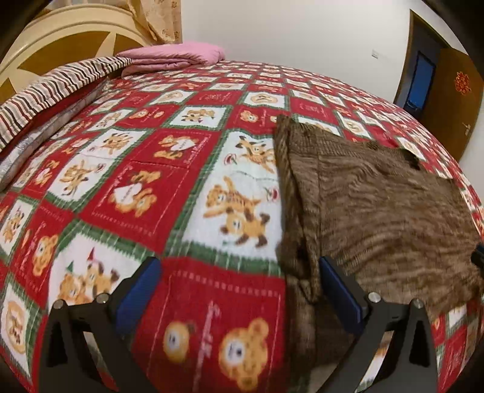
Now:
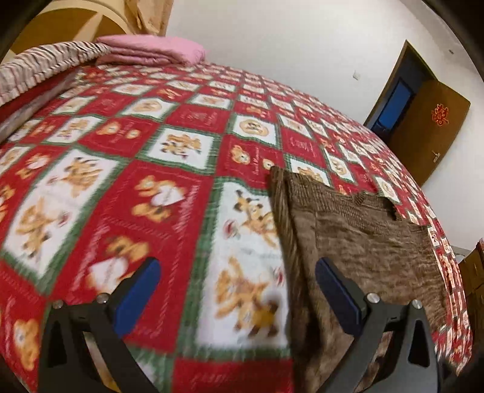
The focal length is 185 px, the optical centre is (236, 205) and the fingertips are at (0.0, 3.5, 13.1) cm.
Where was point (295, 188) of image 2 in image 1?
[296, 137]
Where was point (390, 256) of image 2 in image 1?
[410, 195]
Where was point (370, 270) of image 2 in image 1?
[384, 204]
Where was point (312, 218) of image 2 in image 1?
[312, 162]
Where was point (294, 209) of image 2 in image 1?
[293, 153]
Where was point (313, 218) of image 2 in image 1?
[315, 161]
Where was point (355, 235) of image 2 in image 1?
[366, 173]
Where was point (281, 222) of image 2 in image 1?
[278, 156]
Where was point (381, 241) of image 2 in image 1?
[398, 182]
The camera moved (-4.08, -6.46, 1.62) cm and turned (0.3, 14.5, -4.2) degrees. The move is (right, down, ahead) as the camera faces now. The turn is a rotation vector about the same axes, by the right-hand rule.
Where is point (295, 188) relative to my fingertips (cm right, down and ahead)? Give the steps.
Same point in image 1: (296, 137)
Lens distortion: too large to triangulate
Estimated depth ≈ 19.2 cm
Right of the camera ≈ 6.3 cm
Down from the camera ≈ -1.8 cm
Offset = (right, down, depth) − fingertips = (6.3, -1.8, 19.2) − (0.0, 3.5, 13.1) = (6.3, -5.3, 6.1) cm
Between the fingers? no
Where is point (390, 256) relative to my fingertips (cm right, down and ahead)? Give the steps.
Same point in image 1: (410, 195)
Lens distortion: large, but it has little effect on this depth
Corrected for the turn = (410, 195) rotated by (-0.3, -14.5, 4.2) degrees = (338, 207)
Disparity in x = 338 − 390 = -52 px
Pixels from centre = 338 − 236 = 102 px
Depth = (focal length × move right − pixels from centre × move ahead) ÷ disparity = (185 × (-4.08) − 102 × 1.62) ÷ (-52) = (-754.8 − 165.24) ÷ (-52) = -920.04 ÷ (-52) = 17.7 cm
Right of the camera ≈ 20.6 cm
Down from the camera ≈ 6.9 cm
Offset = (right, down, depth) − fingertips = (20.6, 6.9, 17.7) − (0.0, 3.5, 13.1) = (20.6, 3.4, 4.6) cm
Between the fingers? no
